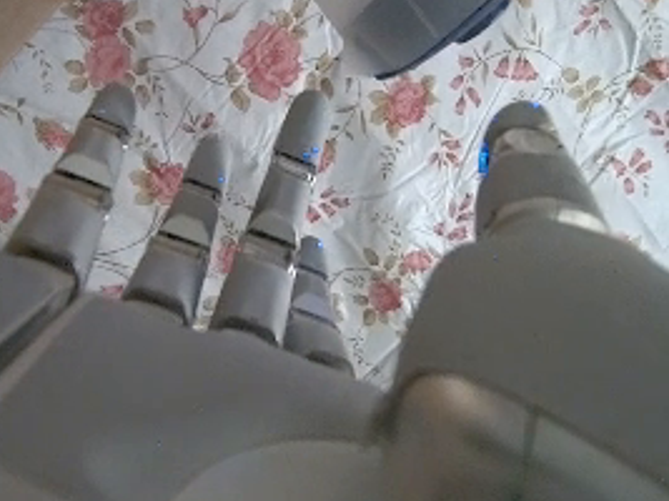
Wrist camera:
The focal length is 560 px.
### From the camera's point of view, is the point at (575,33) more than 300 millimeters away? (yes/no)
yes

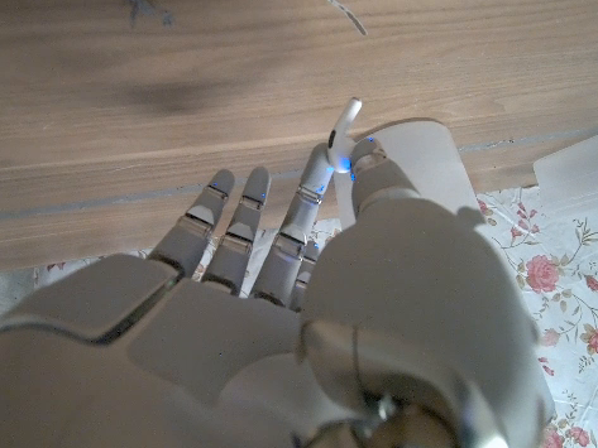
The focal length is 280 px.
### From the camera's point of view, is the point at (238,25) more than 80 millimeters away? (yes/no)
yes

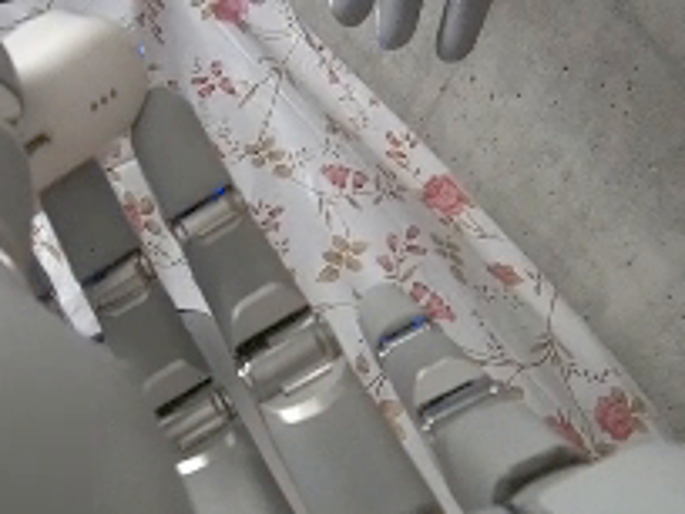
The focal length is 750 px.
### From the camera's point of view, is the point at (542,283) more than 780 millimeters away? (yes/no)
yes

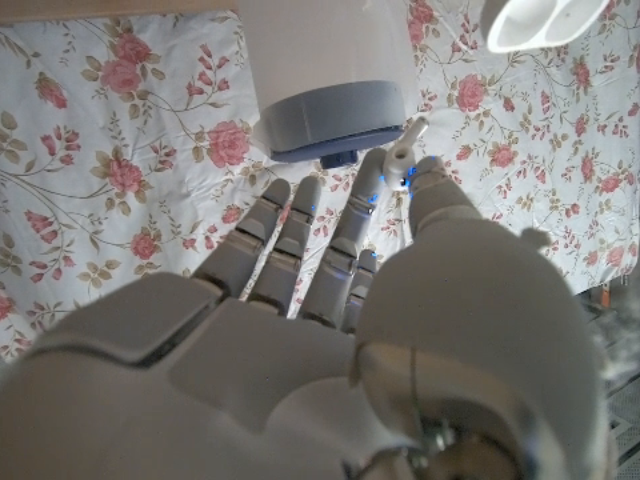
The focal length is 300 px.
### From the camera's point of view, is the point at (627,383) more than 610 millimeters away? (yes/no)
yes

